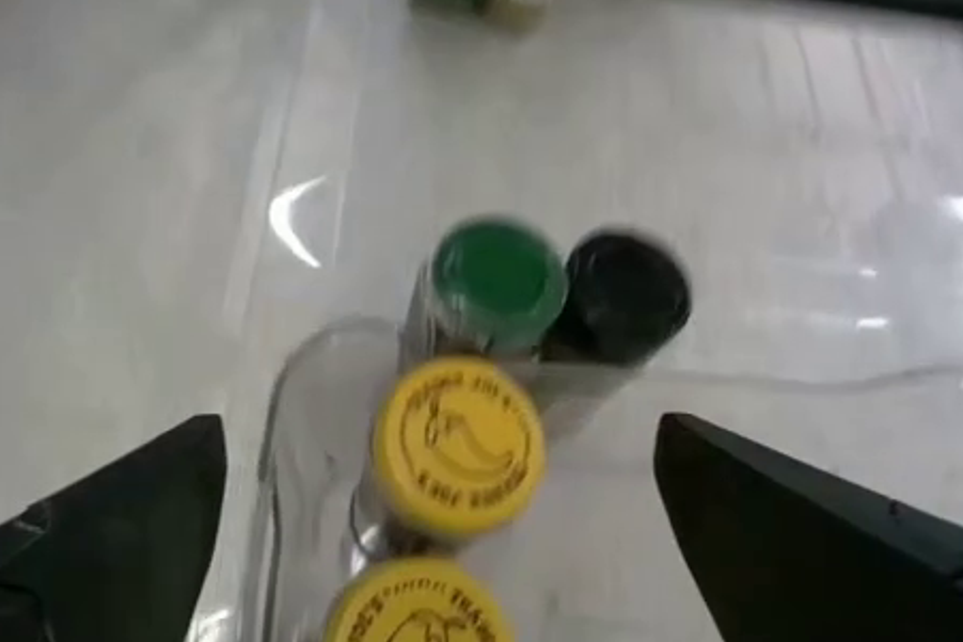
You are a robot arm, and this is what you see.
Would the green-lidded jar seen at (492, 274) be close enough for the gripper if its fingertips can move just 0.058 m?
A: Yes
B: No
B: No
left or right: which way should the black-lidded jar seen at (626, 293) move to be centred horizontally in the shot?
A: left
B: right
A: left
